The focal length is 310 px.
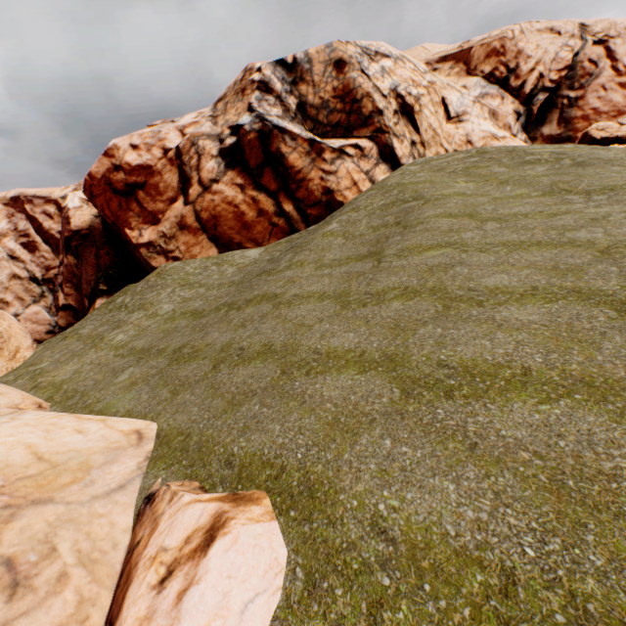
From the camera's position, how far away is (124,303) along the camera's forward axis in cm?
2248

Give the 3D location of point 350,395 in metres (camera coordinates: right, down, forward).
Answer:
(0.71, 1.55, 5.88)

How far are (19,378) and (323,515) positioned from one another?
20.4m

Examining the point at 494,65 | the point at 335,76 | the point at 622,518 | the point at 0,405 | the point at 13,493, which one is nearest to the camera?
the point at 622,518

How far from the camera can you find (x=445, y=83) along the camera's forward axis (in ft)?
113

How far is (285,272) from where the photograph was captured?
14719 mm

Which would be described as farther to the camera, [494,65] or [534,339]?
[494,65]

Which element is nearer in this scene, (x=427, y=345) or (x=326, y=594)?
(x=326, y=594)

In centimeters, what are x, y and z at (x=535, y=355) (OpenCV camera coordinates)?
(378, 72, 531)

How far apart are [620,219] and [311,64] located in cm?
2456

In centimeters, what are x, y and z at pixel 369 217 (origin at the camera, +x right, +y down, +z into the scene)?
(308, -523, 1716)

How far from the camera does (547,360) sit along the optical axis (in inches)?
203

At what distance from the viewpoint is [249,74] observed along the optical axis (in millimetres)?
25469

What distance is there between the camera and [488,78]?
35.4m

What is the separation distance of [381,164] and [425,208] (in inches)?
454

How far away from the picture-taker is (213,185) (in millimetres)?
23859

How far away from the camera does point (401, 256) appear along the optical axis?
11.2 metres

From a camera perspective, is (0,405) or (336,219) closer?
(0,405)

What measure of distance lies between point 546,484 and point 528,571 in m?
0.97

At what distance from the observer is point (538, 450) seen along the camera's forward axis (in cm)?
390

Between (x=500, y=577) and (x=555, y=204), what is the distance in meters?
13.4

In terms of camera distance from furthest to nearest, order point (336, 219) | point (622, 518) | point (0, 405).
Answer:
point (336, 219), point (0, 405), point (622, 518)

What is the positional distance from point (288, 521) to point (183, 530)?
1362 mm
